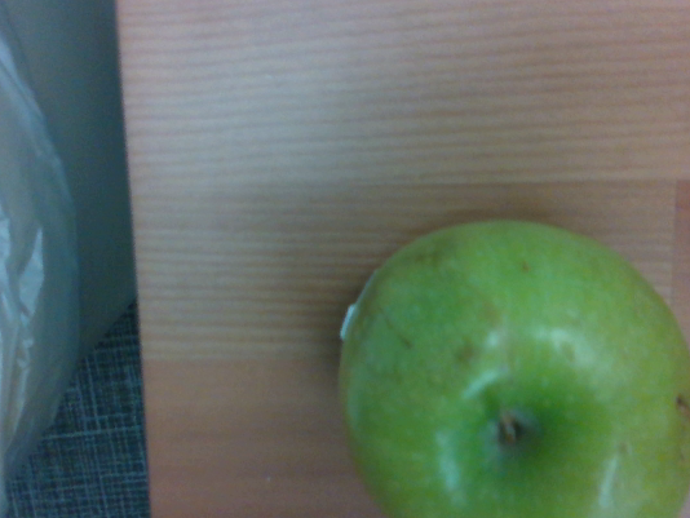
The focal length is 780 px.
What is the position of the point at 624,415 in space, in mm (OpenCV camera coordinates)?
(47, 26, 133)

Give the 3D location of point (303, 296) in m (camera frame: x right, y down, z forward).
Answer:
(-0.009, 0.008, 0.175)

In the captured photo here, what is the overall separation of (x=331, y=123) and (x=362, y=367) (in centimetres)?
5.5

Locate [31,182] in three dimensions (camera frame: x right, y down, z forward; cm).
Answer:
(-11.2, -2.7, 28.2)

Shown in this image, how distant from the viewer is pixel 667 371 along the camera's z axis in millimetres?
138

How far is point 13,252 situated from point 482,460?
0.626 feet

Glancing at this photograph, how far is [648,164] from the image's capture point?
0.166m

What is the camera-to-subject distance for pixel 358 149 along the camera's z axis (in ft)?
0.551

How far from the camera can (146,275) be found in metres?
0.178

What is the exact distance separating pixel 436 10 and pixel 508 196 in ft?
0.137

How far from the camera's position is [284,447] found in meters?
0.180

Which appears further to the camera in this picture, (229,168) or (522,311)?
(229,168)

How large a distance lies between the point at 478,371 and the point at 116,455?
601 millimetres

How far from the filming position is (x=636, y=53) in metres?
0.161

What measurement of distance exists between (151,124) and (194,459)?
0.077 m

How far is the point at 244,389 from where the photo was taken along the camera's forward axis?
0.178 meters

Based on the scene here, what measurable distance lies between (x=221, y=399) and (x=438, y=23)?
0.313 ft

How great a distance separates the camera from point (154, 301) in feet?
0.587

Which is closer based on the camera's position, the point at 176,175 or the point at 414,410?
the point at 414,410

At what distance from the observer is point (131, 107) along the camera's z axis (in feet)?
0.567

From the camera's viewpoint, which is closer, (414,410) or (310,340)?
(414,410)
